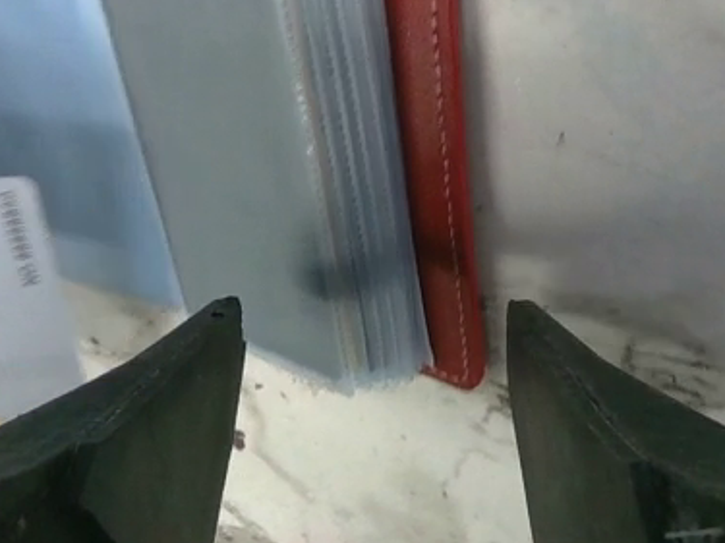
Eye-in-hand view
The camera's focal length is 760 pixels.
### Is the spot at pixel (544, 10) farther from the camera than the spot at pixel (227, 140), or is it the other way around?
the spot at pixel (227, 140)

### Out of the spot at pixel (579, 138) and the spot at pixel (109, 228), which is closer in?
the spot at pixel (579, 138)

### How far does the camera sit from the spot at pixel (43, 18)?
175 millimeters

